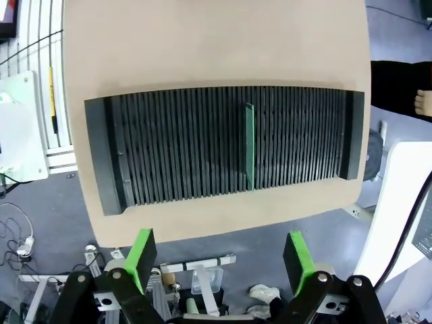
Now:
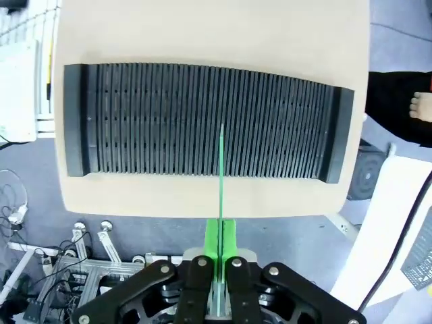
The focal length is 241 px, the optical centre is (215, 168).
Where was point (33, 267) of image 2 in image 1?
[48, 296]
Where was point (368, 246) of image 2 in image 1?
[382, 227]
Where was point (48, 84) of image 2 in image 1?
[54, 117]
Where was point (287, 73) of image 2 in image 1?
[304, 84]
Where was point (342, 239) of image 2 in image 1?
[347, 221]
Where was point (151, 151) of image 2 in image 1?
[188, 176]
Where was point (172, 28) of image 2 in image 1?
[192, 49]
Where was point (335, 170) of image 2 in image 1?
[354, 167]
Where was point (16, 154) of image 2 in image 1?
hidden
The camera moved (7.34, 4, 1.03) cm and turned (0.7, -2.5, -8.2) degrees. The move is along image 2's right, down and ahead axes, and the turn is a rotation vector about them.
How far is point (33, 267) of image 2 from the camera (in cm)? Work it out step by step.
Same point in image 1: (48, 296)
Lens distortion: too large to triangulate
Depth by eye ≈ 141.8 cm
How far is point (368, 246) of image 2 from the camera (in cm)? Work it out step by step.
Same point in image 1: (382, 227)
Lens distortion: too large to triangulate
Depth by eye ≈ 57.4 cm
